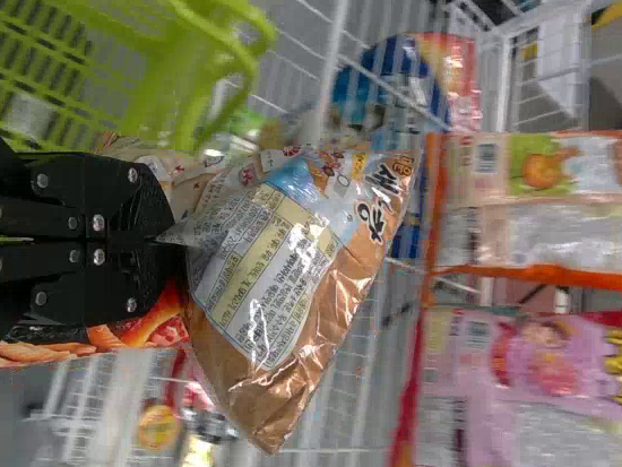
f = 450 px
From the viewpoint of this photo, pixel (402,44) is 0.513 metres away.
The extra depth of pixel (424,314) over pixel (569,413) is 0.082 metres.
Pixel (473,242) lies at roughly 0.378 metres from the camera.
From the lens, pixel (374,119) is about 0.530 metres away.
